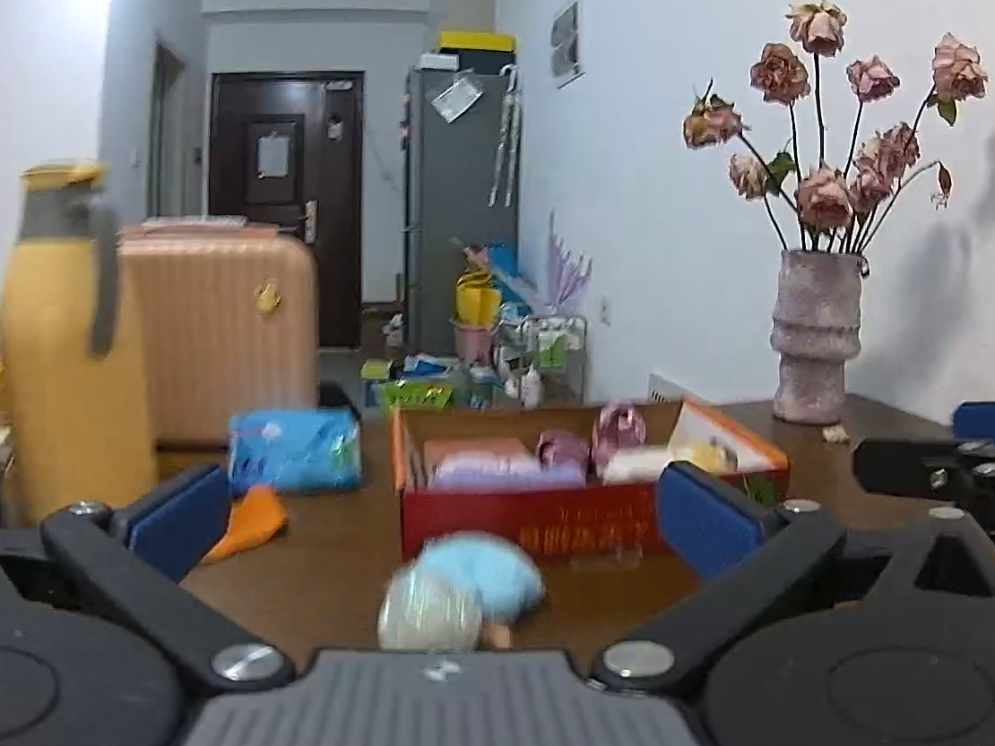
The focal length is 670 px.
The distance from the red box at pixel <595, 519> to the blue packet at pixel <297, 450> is 11.4 inches.
